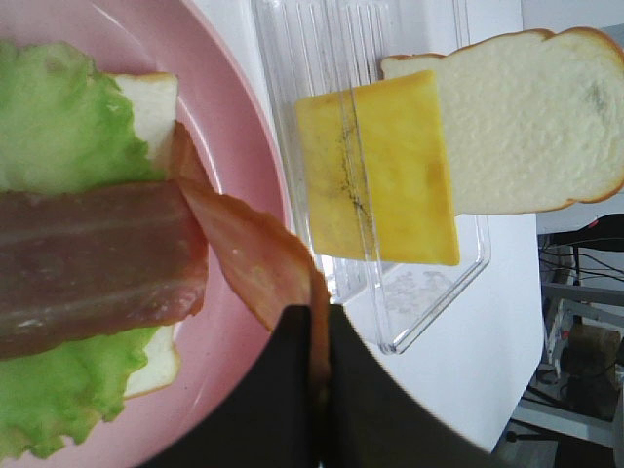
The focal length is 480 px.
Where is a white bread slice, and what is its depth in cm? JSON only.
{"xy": [531, 99], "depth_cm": 26.2}
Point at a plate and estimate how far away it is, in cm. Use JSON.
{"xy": [137, 36], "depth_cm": 16.3}
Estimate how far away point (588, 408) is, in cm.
230.1
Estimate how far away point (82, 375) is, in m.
0.14
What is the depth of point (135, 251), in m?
0.14
